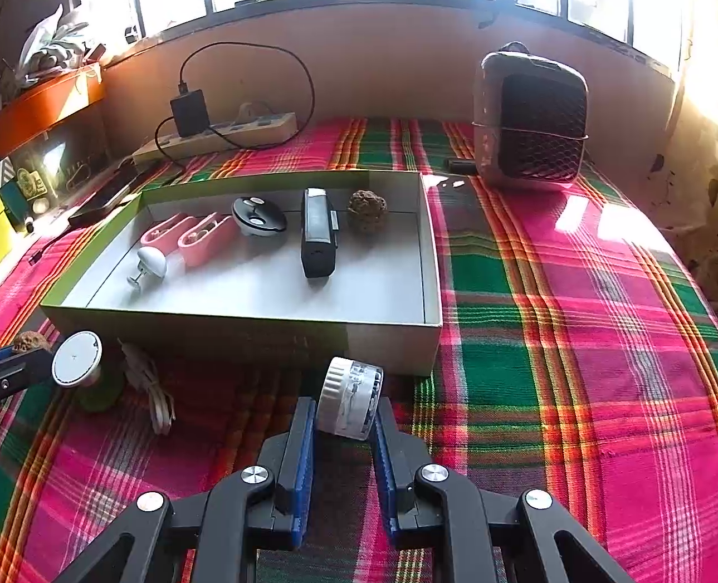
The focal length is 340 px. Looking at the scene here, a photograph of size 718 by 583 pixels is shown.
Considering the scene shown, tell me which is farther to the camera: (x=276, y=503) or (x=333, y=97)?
(x=333, y=97)

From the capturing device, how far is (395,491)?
0.069 meters

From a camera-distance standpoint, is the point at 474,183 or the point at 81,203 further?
the point at 81,203

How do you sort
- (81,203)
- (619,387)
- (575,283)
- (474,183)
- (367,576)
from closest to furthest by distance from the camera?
(367,576) → (619,387) → (575,283) → (474,183) → (81,203)

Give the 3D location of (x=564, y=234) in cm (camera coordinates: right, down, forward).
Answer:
(16.9, -5.0, 24.3)

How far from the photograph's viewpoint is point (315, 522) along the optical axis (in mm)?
106

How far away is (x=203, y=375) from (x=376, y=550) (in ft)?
0.380

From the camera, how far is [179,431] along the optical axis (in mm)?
133

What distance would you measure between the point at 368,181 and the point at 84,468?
254 mm

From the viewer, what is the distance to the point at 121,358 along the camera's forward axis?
0.527 feet

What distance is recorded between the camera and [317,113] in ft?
1.622

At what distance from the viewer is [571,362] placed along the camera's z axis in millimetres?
155

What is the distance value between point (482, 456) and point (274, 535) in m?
0.096

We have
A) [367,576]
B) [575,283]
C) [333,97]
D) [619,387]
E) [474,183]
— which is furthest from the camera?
[333,97]

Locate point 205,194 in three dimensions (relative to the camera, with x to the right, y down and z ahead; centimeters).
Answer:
(-12.4, -8.2, 25.5)

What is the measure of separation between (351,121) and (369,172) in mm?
296

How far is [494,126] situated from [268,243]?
21.3 centimetres

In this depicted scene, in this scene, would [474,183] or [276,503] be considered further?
[474,183]

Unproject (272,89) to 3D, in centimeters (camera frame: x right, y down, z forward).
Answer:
(-13.2, -32.7, 46.8)

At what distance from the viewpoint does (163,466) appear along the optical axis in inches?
4.71

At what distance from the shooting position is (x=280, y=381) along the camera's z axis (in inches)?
6.03

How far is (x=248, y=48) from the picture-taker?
0.421m

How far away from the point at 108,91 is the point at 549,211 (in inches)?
28.62
